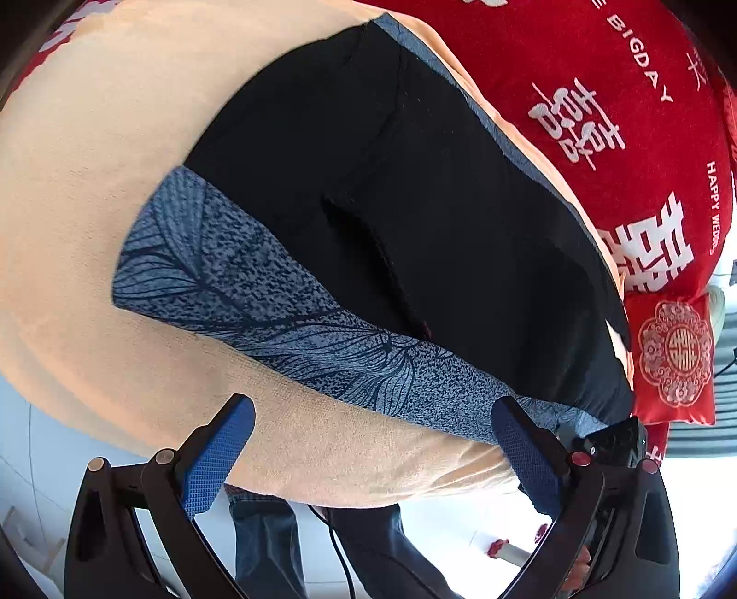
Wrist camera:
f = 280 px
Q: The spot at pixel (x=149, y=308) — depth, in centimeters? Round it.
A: 9
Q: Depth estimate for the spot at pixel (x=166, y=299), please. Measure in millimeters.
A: 88
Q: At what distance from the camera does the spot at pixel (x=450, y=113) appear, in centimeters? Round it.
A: 21
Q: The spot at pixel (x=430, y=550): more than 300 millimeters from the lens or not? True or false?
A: true
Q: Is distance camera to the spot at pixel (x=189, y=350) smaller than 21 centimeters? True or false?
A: true
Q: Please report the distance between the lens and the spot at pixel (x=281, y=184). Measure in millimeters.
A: 119
